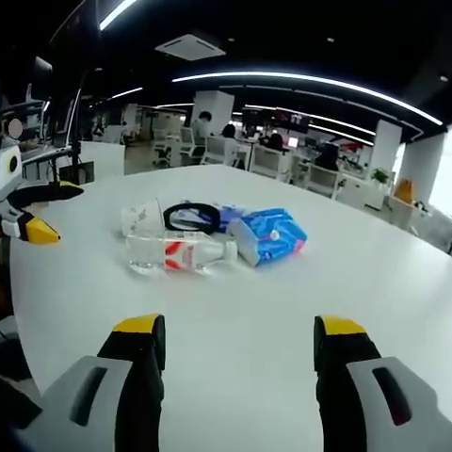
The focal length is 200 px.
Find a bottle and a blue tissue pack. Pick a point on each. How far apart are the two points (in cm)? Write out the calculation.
Bottle: at (172, 250), depth ≈ 29.2 cm
Blue tissue pack: at (268, 235), depth ≈ 36.6 cm
Offset across the image ≈ 15.7 cm
Depth offset = 36.6 - 29.2 = 7.4 cm
Distance = sqrt(offset across the image^2 + depth offset^2) = sqrt(15.7^2 + 7.4^2) = 17.4 cm
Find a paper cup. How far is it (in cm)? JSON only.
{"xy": [143, 218], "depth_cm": 35.2}
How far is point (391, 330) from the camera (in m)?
0.241
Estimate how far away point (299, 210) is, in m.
0.707
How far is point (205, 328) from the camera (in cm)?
23.0
